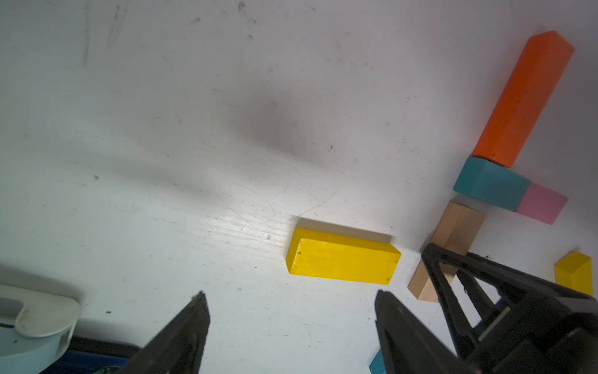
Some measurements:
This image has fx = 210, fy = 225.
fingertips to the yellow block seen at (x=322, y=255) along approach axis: 0.056 meters
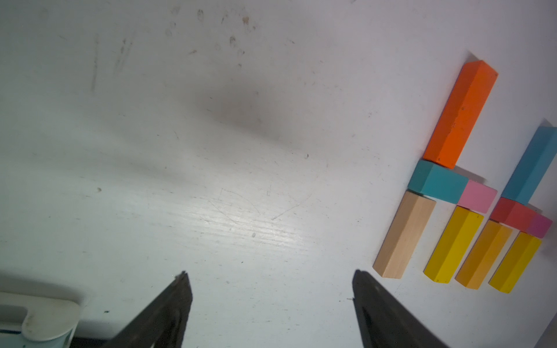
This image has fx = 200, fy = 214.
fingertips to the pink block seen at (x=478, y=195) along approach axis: 0.118 meters
